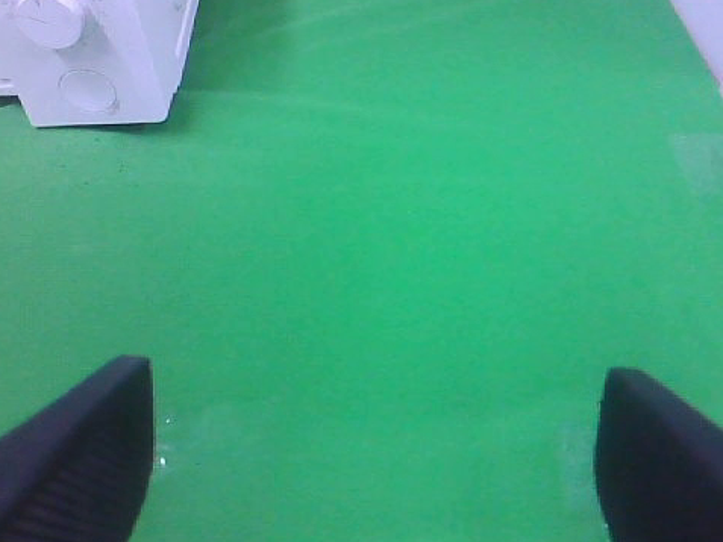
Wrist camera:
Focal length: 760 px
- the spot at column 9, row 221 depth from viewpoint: 48.4 cm
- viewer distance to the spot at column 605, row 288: 43.9 cm
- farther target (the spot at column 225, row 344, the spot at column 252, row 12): the spot at column 252, row 12
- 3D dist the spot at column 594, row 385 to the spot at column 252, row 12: 41.0 cm
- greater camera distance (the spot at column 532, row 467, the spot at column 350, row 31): the spot at column 350, row 31
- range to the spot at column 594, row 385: 40.2 cm
